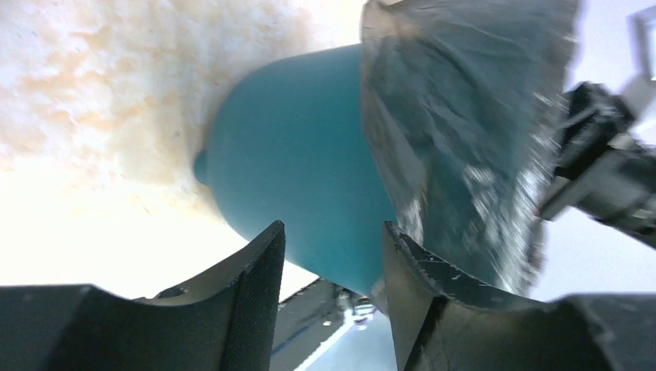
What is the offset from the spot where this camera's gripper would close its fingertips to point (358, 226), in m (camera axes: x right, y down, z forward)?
(0.016, 0.007, 0.061)

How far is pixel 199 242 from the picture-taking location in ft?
1.102

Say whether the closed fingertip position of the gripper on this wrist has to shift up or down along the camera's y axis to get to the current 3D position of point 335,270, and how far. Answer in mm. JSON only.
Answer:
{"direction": "down", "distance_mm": 41}

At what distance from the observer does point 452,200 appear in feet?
0.540

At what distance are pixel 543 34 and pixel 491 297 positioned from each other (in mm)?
130

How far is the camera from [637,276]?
23.33 inches

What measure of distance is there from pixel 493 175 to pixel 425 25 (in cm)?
8.6

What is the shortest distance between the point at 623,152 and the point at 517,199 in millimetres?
116

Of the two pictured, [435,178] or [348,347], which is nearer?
[435,178]

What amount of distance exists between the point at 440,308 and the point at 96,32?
29.6 cm

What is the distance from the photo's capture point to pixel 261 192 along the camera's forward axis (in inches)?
10.32

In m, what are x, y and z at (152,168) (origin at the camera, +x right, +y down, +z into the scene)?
(-0.157, -0.015, 0.288)

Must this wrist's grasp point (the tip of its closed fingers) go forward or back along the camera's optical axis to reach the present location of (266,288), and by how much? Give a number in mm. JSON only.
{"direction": "back", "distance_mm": 43}

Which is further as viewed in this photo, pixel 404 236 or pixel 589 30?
pixel 589 30

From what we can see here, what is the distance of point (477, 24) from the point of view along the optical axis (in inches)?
6.37

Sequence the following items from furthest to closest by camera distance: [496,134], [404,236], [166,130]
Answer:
[166,130]
[496,134]
[404,236]

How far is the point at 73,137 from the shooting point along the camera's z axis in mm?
239

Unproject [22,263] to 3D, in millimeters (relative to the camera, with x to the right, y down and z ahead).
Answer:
(-212, 53, 225)

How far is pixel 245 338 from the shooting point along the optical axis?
0.271 ft

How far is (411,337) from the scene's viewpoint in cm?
9.0

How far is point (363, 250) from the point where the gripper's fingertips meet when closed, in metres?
0.070

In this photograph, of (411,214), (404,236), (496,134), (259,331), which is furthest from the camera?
(411,214)

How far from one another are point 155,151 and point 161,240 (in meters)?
0.081

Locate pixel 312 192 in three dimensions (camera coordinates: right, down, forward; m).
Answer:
(-0.014, 0.004, 0.228)

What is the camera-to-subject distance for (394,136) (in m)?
0.183

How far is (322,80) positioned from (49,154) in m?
0.197
